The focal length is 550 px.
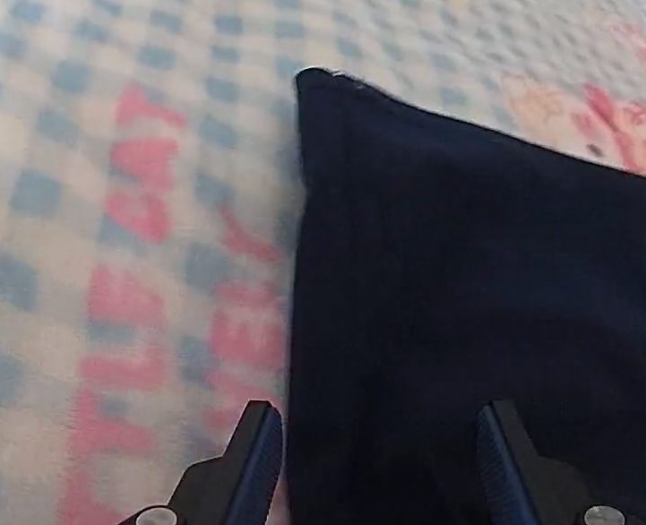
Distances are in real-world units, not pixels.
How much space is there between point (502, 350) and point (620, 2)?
0.679 m

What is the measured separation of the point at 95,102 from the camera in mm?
175

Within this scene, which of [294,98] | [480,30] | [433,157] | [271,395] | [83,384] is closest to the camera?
[83,384]

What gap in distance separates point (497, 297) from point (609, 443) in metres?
0.063

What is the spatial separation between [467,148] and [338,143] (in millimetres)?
56

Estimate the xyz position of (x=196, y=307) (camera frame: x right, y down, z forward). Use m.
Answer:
(-0.036, 0.013, 0.155)

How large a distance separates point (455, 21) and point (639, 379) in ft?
0.901

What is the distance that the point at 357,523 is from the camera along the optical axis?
129mm

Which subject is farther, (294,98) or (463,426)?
(294,98)

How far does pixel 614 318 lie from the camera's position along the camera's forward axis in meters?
0.185

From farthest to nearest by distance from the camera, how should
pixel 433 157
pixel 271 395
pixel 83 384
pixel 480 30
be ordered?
pixel 480 30, pixel 433 157, pixel 271 395, pixel 83 384

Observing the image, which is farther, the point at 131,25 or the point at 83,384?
the point at 131,25

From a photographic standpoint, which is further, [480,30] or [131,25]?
[480,30]

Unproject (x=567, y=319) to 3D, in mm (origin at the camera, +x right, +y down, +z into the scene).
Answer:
(84, 20, 178)

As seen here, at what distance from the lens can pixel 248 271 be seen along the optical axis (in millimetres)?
170

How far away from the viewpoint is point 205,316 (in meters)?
0.155

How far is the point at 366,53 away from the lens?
0.858ft

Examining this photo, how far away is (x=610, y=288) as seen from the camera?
197 mm

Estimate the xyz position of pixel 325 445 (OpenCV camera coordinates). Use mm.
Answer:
(0, 47, 137)

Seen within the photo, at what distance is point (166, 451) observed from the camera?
5.05 inches

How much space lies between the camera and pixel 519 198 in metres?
0.207

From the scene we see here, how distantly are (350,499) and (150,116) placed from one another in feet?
0.459

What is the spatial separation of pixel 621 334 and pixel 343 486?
118 millimetres
